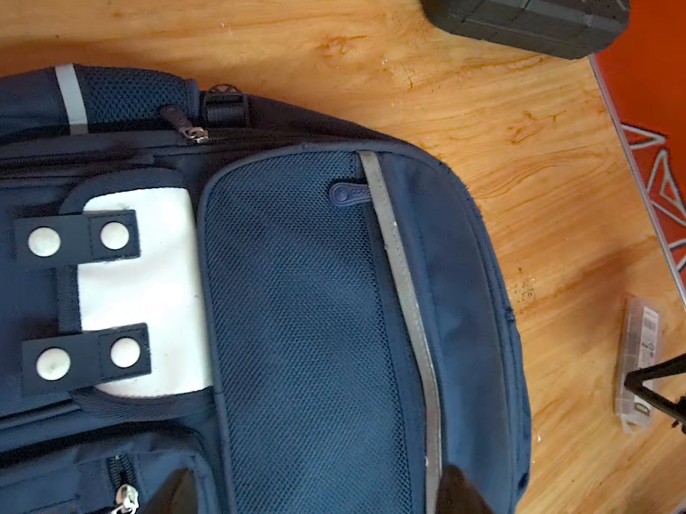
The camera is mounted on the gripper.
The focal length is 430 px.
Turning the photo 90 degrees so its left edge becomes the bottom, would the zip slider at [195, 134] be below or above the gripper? below
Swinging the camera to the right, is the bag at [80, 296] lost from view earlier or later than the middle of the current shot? earlier
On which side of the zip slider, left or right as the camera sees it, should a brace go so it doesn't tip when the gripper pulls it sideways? right
